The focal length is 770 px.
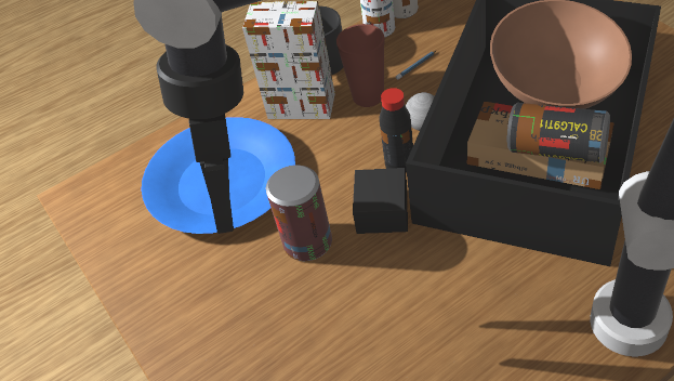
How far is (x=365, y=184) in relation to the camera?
3.373 ft

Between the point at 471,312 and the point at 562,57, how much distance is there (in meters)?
0.41

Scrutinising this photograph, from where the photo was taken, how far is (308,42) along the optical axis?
1.08 meters

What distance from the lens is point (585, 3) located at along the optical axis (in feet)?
3.64

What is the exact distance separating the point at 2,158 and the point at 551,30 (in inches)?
69.13

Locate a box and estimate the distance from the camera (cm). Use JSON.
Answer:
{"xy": [290, 58], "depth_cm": 110.3}

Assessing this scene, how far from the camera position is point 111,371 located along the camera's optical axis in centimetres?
178.3

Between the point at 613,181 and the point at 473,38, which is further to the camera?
the point at 473,38

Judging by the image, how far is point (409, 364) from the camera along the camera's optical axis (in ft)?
2.96

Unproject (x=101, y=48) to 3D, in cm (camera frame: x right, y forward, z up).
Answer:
(-77.8, 258.9, 47.1)

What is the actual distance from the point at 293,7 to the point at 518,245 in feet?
1.49

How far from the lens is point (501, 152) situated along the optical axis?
103.6 centimetres

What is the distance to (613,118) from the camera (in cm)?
110.5

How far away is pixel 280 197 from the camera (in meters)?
0.93

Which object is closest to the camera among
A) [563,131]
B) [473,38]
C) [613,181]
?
[563,131]

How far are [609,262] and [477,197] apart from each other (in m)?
0.18

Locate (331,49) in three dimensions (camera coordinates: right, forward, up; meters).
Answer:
(-0.008, 1.217, 0.223)
